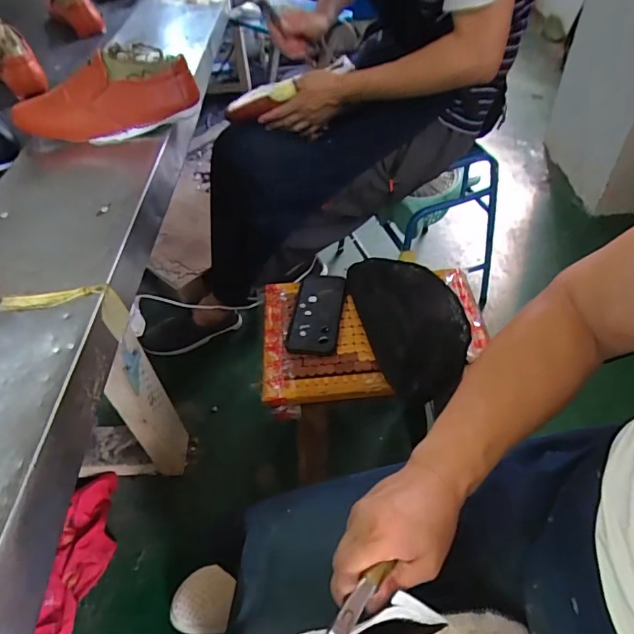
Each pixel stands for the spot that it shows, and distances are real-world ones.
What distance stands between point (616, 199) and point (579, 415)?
1288 millimetres

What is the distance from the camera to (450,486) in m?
0.392

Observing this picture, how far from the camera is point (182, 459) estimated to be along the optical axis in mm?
1068

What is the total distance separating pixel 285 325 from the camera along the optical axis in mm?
792

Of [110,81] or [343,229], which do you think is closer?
[110,81]

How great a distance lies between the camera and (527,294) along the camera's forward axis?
151.8 centimetres

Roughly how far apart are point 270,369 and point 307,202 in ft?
1.451

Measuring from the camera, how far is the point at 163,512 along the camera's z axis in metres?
1.055

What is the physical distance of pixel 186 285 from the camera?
1465 millimetres

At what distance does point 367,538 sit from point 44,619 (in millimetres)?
894

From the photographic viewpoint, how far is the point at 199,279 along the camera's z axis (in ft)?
4.811

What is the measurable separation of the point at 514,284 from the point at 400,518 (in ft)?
4.276

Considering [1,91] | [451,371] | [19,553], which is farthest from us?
[1,91]

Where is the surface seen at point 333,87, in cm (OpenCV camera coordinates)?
(3.3, -45.5, 94.7)

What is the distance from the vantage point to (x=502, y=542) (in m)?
0.448

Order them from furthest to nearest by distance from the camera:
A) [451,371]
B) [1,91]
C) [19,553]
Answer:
[1,91]
[451,371]
[19,553]

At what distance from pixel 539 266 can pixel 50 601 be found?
5.334 ft

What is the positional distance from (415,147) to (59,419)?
806 mm

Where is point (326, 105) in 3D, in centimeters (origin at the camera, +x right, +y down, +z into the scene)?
(2.0, -43.1, 97.2)

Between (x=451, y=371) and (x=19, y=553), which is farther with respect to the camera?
(x=451, y=371)

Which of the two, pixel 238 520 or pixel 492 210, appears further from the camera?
pixel 492 210

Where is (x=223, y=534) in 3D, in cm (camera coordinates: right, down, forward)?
(-20.4, 47.5, 104.1)

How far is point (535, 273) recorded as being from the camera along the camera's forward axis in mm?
1607
